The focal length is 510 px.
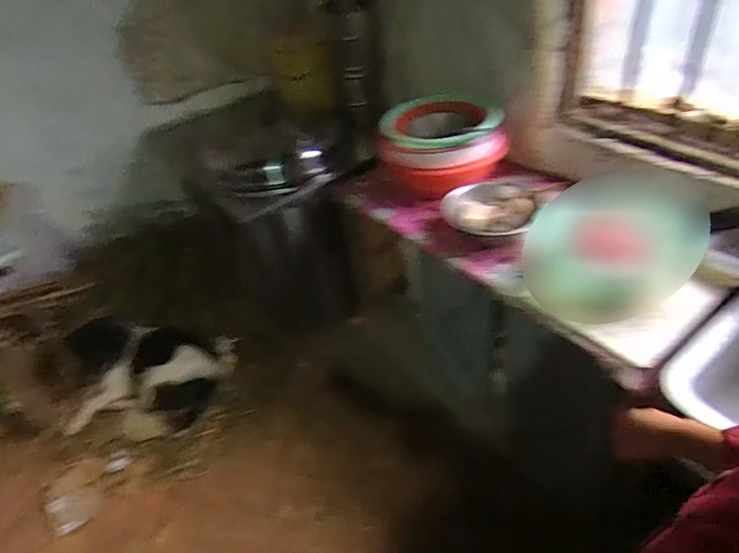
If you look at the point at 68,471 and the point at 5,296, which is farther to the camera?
the point at 5,296

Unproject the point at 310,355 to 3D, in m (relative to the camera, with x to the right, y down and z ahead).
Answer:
(-0.240, 0.322, 2.085)

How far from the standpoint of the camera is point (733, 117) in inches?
48.42

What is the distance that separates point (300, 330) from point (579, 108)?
1261 millimetres

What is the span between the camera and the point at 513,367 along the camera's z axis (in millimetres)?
1605

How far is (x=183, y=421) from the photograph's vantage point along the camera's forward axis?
5.969ft

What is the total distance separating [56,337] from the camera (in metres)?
2.182

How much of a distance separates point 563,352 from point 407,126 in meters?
0.821

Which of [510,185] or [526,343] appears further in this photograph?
[526,343]

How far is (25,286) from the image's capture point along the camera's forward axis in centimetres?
201.8

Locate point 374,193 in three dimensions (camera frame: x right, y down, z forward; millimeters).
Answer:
(15, -255, 1578)

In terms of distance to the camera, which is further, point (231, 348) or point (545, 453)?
point (231, 348)

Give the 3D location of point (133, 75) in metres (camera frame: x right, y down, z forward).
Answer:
(-0.863, -0.736, 1.878)

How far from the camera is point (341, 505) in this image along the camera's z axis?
1.564 meters

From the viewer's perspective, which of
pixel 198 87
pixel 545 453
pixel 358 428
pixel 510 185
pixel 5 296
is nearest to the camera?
pixel 510 185

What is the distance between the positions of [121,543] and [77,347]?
0.781m

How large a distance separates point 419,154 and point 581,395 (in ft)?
2.817

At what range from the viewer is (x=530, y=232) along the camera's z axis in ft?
3.842

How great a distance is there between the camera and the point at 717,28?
106.8 cm

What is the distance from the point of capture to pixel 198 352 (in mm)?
1928

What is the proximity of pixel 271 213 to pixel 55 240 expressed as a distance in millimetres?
1013

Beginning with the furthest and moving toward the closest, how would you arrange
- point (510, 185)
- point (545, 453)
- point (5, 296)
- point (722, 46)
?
point (5, 296), point (545, 453), point (510, 185), point (722, 46)

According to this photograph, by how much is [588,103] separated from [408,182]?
0.523 meters
